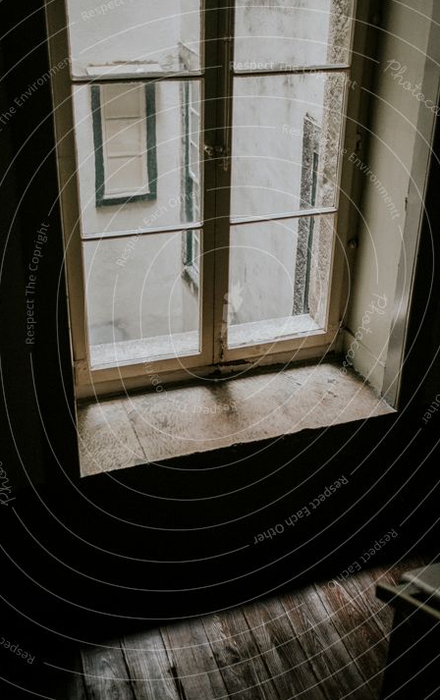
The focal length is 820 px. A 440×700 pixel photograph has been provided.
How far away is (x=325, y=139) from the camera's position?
2.09 m

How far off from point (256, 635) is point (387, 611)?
1.17 ft

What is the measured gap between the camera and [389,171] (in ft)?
6.77

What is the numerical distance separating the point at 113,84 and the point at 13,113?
0.33m

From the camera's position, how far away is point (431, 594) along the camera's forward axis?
4.12 ft

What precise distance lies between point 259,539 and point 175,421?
44 cm

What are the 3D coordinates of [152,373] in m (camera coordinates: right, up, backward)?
(-0.18, -0.06, -2.17)

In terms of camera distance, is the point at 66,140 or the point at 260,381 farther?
the point at 260,381

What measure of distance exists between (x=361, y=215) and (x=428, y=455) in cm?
74

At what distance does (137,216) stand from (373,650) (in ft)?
4.02

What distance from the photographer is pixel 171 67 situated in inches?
73.3

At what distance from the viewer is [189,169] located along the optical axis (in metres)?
1.99

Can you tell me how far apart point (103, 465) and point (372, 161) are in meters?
1.04

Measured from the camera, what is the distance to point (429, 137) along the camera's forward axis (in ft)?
6.33

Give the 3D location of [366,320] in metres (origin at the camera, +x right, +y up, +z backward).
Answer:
(0.40, 0.08, -2.24)

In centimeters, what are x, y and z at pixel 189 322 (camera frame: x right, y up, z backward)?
(-8, 7, -220)

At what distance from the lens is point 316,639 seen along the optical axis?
2.08 meters

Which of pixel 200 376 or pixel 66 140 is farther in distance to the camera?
pixel 200 376

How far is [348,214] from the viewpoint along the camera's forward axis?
7.14ft

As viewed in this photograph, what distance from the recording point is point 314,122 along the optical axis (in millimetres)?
2064
